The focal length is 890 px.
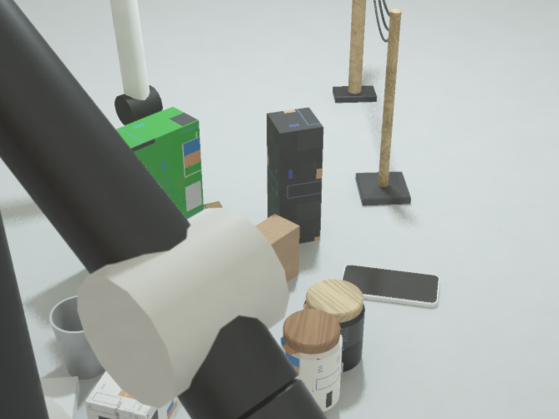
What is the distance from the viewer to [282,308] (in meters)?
0.52

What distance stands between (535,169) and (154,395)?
1239 mm

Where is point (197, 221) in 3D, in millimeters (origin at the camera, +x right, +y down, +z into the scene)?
(-47, 7, 511)

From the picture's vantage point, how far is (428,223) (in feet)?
4.76

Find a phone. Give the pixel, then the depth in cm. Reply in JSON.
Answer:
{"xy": [393, 285], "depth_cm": 130.2}

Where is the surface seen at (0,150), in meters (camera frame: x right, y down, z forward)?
(-0.158, -0.033, 0.506)

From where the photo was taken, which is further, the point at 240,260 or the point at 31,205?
the point at 31,205

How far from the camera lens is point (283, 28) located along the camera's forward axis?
7.002 feet

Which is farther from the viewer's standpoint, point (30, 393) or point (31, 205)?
point (31, 205)

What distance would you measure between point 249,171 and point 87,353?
1.826 ft

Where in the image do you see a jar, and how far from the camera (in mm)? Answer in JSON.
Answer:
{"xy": [315, 353], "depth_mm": 1045}

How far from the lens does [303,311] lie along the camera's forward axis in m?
1.09

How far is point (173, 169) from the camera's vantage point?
4.296 ft

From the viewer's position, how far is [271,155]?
4.409 ft

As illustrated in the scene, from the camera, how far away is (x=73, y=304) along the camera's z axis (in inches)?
45.53

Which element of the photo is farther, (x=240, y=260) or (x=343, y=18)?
(x=343, y=18)

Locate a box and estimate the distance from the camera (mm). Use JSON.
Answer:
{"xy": [296, 169], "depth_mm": 1324}

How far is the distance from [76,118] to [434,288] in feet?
2.90

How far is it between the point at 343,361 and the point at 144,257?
2.313ft

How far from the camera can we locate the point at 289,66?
77.00 inches
